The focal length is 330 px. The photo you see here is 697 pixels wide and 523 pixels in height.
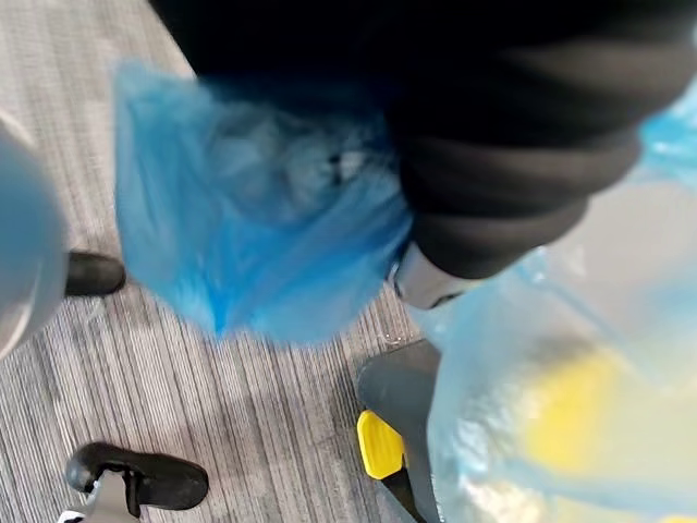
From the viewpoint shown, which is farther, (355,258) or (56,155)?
(56,155)

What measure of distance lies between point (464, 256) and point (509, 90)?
0.114 ft

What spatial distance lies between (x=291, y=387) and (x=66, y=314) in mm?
374

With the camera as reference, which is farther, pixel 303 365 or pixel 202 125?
pixel 303 365

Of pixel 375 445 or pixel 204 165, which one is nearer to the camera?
pixel 204 165

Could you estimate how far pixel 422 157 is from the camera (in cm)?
6.3

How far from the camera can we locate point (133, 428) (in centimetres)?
52.5

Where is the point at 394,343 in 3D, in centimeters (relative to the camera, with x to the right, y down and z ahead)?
(7.8, 15.7, 70.0)

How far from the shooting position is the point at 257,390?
59.3cm

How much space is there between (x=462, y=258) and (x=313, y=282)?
0.044m

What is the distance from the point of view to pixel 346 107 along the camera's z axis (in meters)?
0.073

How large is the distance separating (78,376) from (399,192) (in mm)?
639

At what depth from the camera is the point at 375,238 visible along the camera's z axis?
0.292ft

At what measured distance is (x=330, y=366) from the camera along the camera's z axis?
0.640m

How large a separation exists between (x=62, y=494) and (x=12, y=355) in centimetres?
22.1

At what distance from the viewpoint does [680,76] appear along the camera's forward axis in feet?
0.138

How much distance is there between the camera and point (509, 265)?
2.95 inches

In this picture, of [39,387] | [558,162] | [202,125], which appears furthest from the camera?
[39,387]

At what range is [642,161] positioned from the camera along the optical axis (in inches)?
7.19

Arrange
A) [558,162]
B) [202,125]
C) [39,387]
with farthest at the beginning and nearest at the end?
[39,387] > [202,125] > [558,162]

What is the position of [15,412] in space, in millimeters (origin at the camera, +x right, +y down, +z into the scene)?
(-504, 209, 472)

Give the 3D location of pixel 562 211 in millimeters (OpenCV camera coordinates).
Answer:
(38, -11, 61)

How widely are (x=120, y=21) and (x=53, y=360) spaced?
0.560 m
